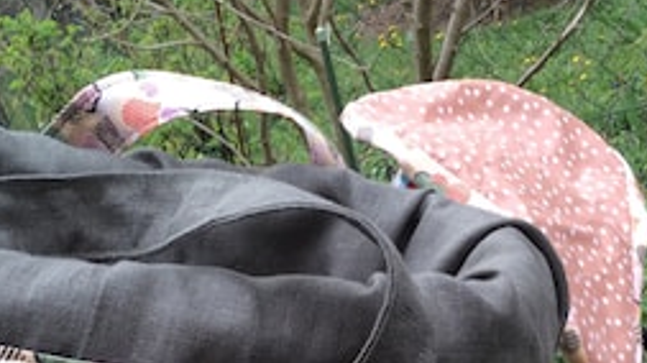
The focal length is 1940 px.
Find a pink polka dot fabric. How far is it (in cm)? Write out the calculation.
Location: (533, 190)
Edges: (423, 85), (640, 361)
Apparent span = √((640 - 423)² + (361 - 85)²) = 351 px
Actual span ≈ 25.7 cm
Distance from the camera = focal length · actual span / apparent span = 1940 · 25.7 / 351 = 142.0 cm
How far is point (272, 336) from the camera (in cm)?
97.3
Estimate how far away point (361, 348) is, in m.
0.972
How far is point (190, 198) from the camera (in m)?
1.122
